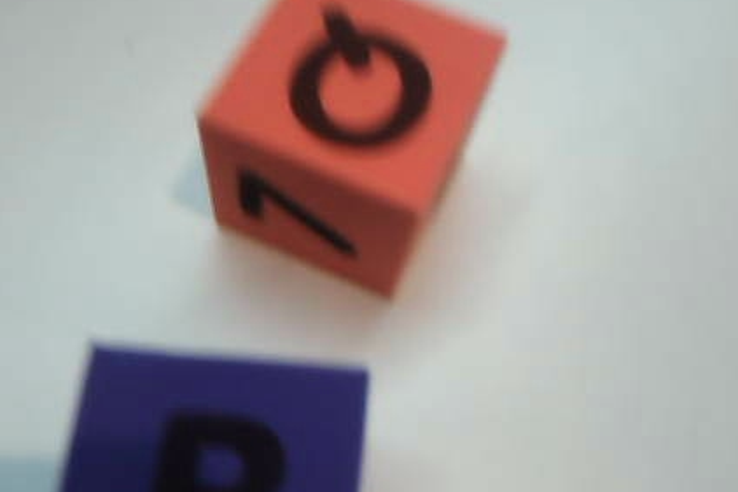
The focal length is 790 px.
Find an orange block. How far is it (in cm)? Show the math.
Location: (336, 123)
Endpoints: (229, 71), (452, 168)
Apparent size = sqrt((452 - 229)**2 + (168 - 71)**2) = 243 px
True size ~ 5.1 cm
Distance = focal length * true size / apparent size = 790 * 5.1 / 243 = 16.6 cm
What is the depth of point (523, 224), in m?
0.218
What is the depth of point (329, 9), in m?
0.174
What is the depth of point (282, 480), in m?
0.137
